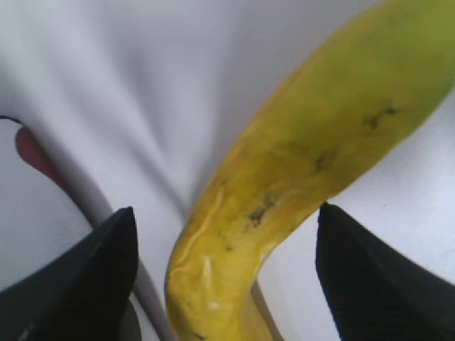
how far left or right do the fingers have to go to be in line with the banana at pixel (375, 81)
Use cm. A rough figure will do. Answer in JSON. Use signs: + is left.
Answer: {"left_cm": -4}
